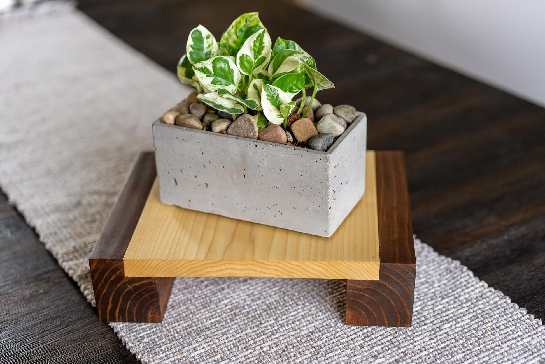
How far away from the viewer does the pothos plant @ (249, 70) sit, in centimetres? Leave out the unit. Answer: 69.1
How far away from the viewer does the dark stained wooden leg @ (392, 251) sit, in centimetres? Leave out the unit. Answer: 68.1
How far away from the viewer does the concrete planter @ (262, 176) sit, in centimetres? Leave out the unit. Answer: 69.0
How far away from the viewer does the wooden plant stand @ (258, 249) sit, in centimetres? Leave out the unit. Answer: 68.3
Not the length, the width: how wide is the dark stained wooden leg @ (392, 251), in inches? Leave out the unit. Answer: 2.2
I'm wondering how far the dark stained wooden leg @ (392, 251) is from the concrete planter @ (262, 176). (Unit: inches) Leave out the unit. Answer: 4.7
